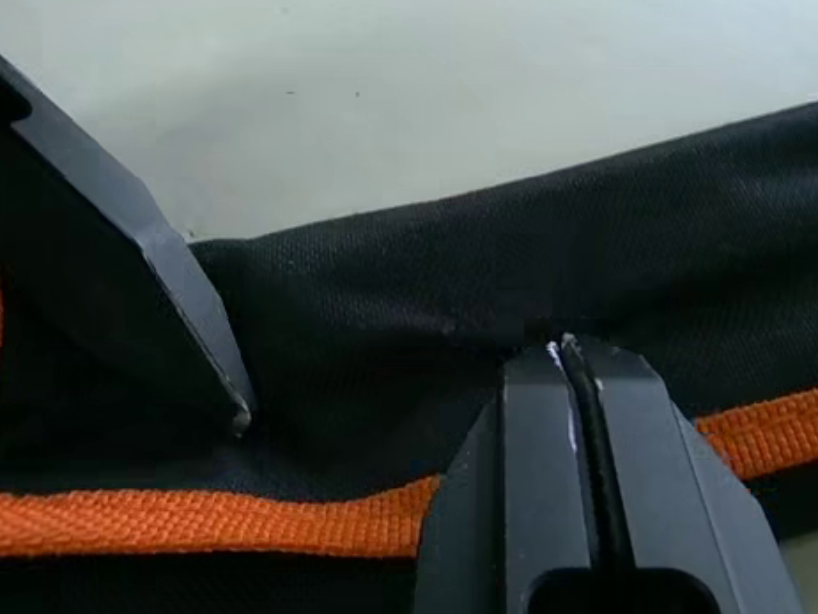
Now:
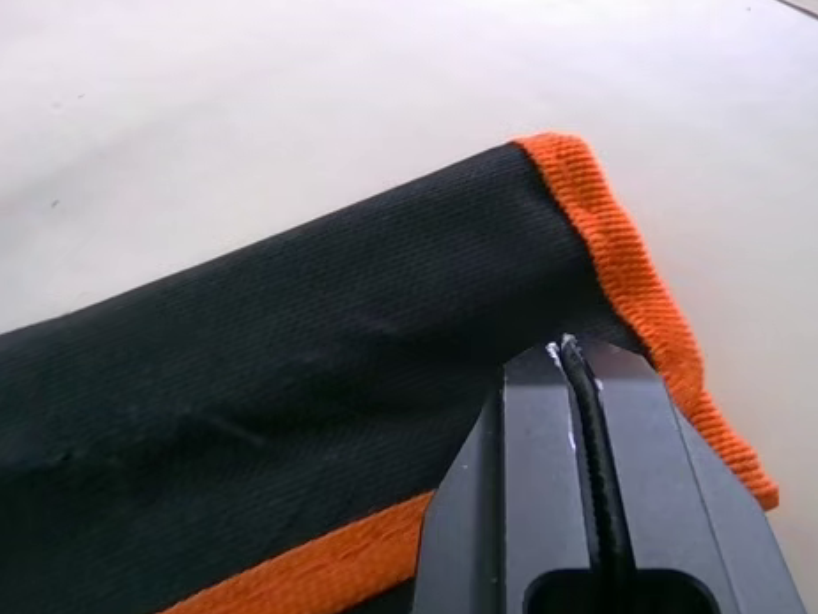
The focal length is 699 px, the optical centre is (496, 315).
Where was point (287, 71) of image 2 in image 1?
[557, 6]
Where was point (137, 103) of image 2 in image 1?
[416, 20]
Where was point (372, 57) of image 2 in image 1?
[639, 2]
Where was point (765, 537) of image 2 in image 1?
on the gripper
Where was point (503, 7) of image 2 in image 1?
out of view
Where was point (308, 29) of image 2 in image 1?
out of view
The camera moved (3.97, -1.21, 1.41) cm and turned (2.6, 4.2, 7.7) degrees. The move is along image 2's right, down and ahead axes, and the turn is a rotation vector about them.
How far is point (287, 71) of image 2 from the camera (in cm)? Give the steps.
Same point in image 1: (557, 6)
Lens distortion: small
Corrected for the turn = (557, 6) rotated by (-2.6, -4.2, -7.7) degrees = (466, 42)
Disparity in x = 466 - 287 = 179 px
Pixels from centre = 466 - 496 = -30 px
Depth = (focal length * move right - pixels from centre * move ahead) / disparity = (699 * 3.97 - (-30) * 1.41) / 179 = (2775.03 - (-42.3)) / 179 = 2817.33 / 179 = 15.7 cm
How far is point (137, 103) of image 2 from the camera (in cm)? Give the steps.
Same point in image 1: (416, 20)
Lens distortion: small
Corrected for the turn = (416, 20) rotated by (-2.6, -4.2, -7.7) degrees = (329, 70)
Disparity in x = 329 - 137 = 192 px
Pixels from centre = 329 - 496 = -167 px
Depth = (focal length * move right - pixels from centre * move ahead) / disparity = (699 * 3.97 - (-167) * 1.41) / 192 = (2775.03 - (-235.47)) / 192 = 3010.5 / 192 = 15.7 cm
